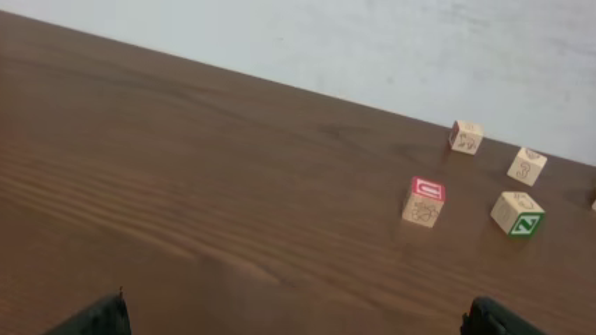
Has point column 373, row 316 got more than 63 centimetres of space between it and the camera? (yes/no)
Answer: no
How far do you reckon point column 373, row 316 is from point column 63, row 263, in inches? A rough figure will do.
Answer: 8 inches
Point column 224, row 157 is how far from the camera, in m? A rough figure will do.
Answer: 0.45 metres
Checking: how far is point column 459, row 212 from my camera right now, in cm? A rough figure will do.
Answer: 45 centimetres
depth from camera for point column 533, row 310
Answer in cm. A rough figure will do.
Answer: 35 centimetres
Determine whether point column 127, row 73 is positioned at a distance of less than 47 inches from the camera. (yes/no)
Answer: yes
